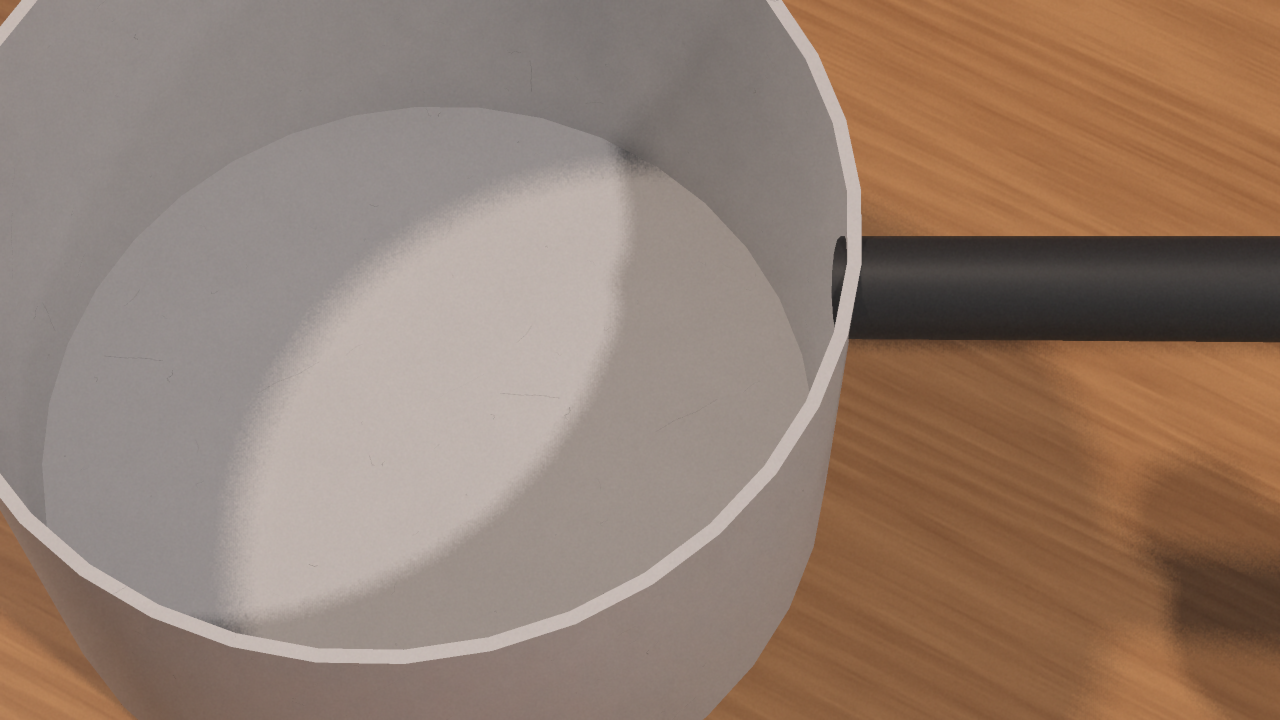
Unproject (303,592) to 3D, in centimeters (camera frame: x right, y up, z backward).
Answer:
(-8.0, -5.5, -74.1)

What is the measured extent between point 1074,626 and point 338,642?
17.4cm

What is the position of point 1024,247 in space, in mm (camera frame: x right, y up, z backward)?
(80, 23, -648)

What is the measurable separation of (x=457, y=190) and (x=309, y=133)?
1.65 inches

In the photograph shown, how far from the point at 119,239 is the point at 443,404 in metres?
0.09

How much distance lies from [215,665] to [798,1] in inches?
10.73

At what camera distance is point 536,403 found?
76.2 centimetres

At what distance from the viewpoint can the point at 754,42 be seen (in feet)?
2.30

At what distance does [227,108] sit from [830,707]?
0.689 ft

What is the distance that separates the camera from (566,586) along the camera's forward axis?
74.1 cm

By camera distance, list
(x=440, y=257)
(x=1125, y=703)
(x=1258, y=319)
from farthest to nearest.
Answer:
1. (x=440, y=257)
2. (x=1125, y=703)
3. (x=1258, y=319)

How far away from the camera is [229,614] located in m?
0.74

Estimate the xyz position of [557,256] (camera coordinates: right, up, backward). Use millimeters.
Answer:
(-21, 26, -780)

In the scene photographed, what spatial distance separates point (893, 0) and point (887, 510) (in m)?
0.15

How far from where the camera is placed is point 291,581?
0.74 metres

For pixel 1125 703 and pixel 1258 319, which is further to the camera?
pixel 1125 703

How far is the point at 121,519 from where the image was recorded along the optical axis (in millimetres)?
750

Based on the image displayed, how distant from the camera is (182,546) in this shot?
29.40 inches

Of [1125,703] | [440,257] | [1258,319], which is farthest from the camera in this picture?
[440,257]

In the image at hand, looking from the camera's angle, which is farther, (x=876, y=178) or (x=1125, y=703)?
(x=876, y=178)

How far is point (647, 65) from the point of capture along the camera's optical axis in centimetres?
75.2

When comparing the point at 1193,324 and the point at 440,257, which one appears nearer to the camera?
the point at 1193,324

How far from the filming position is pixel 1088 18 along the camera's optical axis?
2.669 ft
